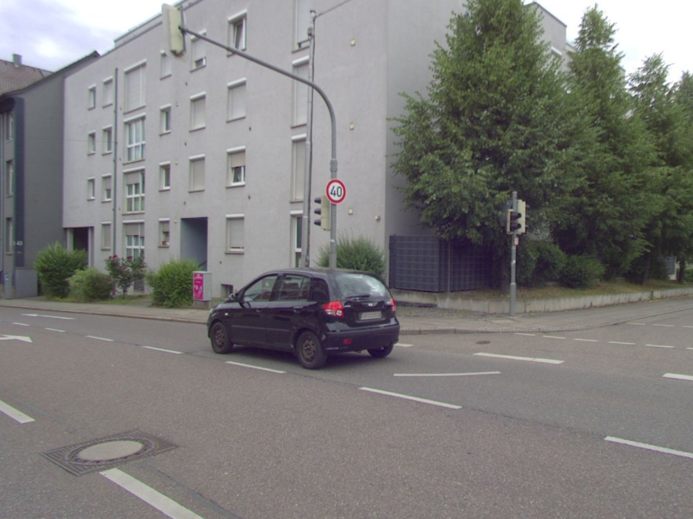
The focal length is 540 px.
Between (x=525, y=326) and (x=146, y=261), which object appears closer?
(x=525, y=326)

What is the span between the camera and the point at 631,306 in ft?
62.9

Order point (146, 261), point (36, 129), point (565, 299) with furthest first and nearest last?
point (36, 129) > point (146, 261) > point (565, 299)

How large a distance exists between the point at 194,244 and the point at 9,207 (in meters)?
18.9

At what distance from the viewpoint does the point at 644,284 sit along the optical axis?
81.1ft

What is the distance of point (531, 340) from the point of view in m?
10.6

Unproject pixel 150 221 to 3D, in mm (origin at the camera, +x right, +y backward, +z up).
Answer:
(-9947, -28899, 1904)

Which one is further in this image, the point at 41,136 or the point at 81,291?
the point at 41,136

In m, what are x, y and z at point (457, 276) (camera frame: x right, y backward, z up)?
(3.45, -16.46, -0.51)

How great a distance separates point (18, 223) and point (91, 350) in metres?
30.8

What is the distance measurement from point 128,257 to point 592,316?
2550 cm

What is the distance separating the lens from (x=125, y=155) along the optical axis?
31553 mm

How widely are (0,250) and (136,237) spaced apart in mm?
14475

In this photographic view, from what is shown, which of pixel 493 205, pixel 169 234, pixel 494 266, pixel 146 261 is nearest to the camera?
pixel 493 205

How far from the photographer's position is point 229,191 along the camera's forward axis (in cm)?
2349

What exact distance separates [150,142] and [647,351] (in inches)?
1038

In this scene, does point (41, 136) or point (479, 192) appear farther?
point (41, 136)

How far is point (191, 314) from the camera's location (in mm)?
18520

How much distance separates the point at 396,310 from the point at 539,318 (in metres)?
7.88

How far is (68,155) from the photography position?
1490 inches

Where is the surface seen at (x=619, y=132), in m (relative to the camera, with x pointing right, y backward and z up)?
(10.53, -19.89, 4.76)

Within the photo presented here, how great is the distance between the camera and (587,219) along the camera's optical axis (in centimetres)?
1909

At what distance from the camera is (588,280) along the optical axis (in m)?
19.3
